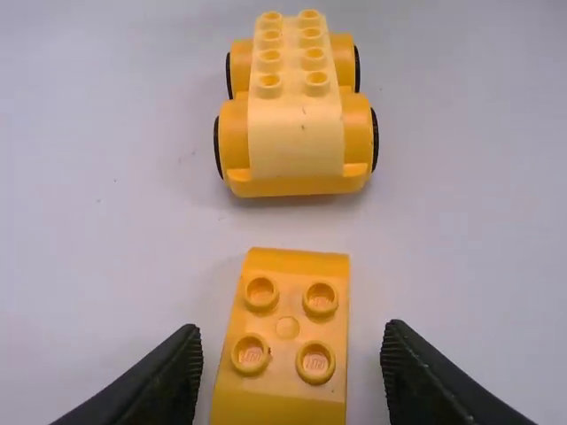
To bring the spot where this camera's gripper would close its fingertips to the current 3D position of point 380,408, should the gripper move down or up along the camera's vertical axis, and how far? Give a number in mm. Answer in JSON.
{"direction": "down", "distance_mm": 20}

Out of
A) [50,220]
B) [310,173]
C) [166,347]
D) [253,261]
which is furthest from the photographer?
[50,220]

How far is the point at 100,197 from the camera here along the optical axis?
0.484ft

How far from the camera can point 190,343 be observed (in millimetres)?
85

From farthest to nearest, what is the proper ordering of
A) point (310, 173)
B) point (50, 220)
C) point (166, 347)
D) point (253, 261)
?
point (50, 220) > point (310, 173) > point (253, 261) > point (166, 347)

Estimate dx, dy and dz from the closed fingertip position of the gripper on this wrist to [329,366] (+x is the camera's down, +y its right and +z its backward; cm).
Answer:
(0.0, 0.8, 1.5)

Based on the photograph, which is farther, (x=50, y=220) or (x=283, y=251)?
(x=50, y=220)

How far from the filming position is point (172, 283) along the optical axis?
122 mm

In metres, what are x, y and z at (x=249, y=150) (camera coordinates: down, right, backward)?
(-0.022, -0.014, -0.117)

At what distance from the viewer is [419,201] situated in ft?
0.453

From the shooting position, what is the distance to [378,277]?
0.393 ft

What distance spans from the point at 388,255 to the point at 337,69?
0.263 feet

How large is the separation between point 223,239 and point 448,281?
8.2cm

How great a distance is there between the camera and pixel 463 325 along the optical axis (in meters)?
0.109

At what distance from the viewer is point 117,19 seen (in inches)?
9.71

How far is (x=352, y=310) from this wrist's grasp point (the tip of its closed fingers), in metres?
0.027

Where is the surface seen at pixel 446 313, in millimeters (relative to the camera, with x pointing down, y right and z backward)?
(32, 50, -111)

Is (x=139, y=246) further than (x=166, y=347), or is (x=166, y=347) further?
(x=139, y=246)

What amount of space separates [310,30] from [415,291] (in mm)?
111

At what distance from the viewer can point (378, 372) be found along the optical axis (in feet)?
0.334

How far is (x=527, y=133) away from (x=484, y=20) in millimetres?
109

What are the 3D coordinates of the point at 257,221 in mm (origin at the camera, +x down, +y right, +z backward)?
(2, -13, -136)

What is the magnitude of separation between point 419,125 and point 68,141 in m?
0.172

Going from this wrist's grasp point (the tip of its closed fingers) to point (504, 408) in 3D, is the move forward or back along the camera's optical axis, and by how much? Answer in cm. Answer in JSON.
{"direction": "back", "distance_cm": 4.1}

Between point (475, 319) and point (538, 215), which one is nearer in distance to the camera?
point (475, 319)

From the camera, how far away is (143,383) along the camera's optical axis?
0.203 ft

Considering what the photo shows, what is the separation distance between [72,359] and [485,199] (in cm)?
15.8
